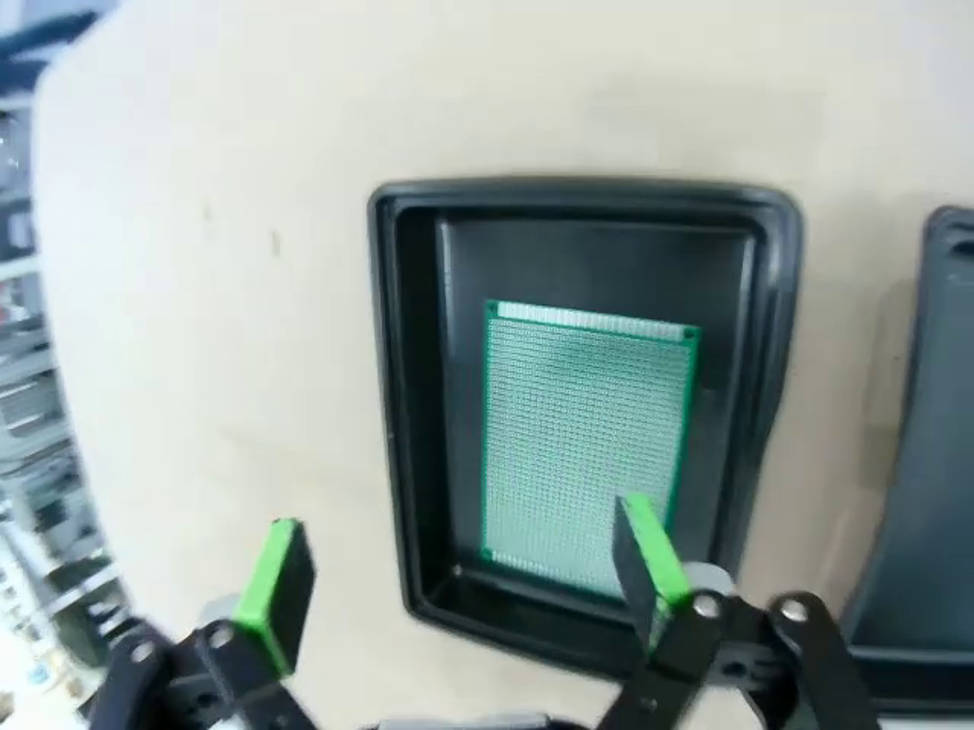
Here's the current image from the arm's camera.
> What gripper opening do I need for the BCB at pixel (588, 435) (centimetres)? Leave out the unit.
7.9
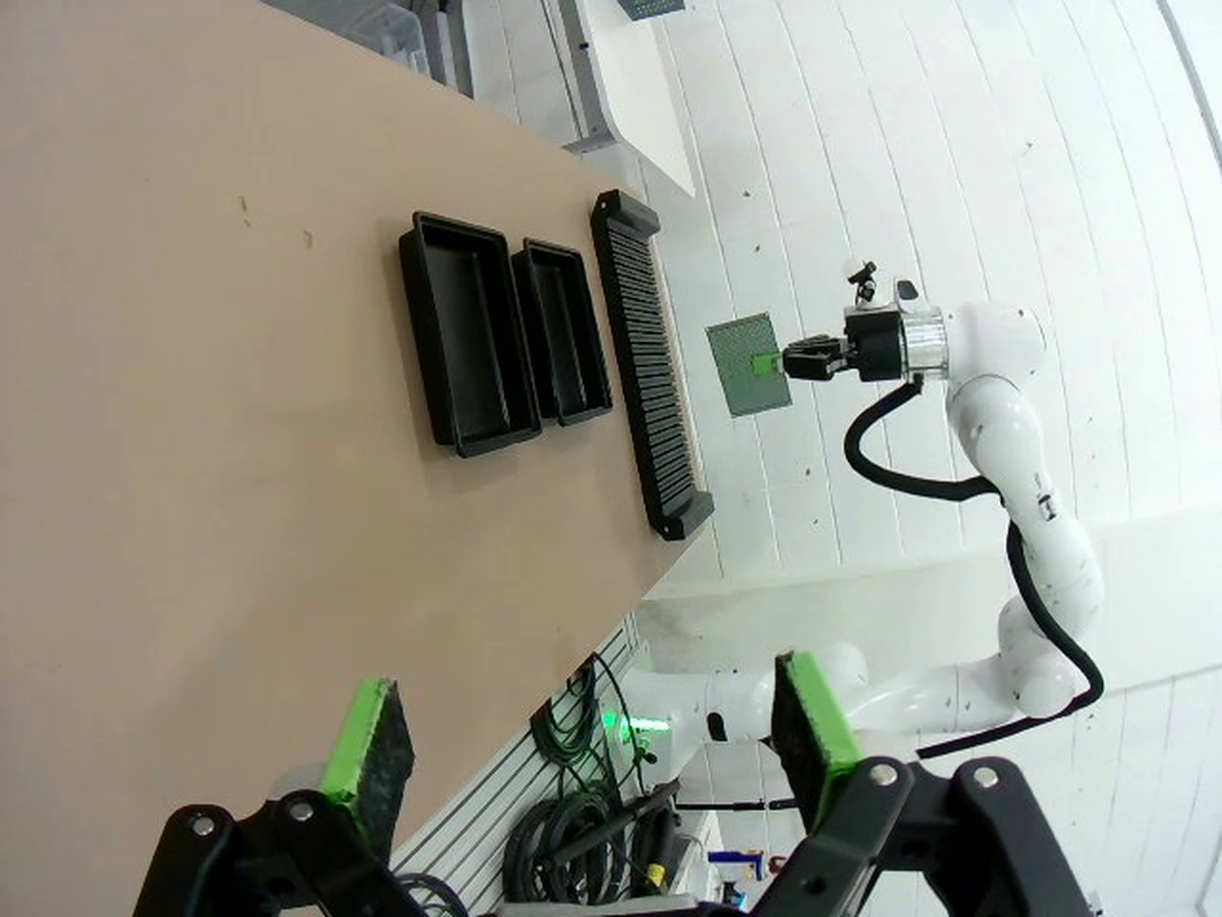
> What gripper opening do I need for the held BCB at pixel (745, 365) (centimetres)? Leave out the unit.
7.4
